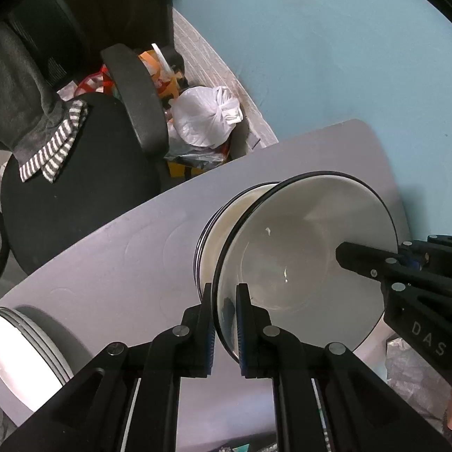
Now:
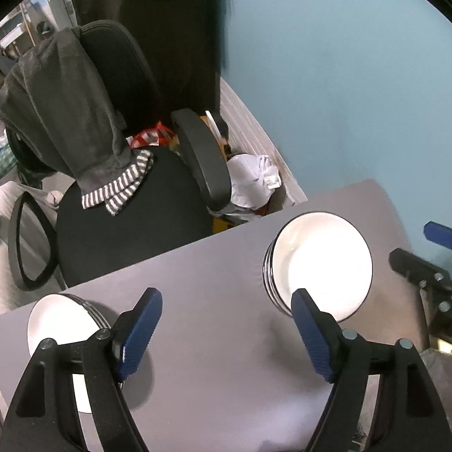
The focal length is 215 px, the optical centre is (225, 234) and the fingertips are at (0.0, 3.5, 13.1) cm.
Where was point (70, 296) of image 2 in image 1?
[1, 312]
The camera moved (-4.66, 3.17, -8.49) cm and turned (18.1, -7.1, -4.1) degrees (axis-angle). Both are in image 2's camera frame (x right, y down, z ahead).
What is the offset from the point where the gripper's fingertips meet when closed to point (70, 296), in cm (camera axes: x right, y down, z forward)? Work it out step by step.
Same point in image 1: (1, 312)
Lens distortion: too large to triangulate
Estimated depth ≈ 21.4 cm
Right of the camera ≈ -19.9 cm
Down from the camera ≈ 7.8 cm
From the fingertips = (right, down, depth) − fingertips = (-19.9, 7.8, 21.4) − (0.0, 3.5, 13.1) = (-19.9, 4.3, 8.3) cm
If I closed now, would that point be between the fingertips? no
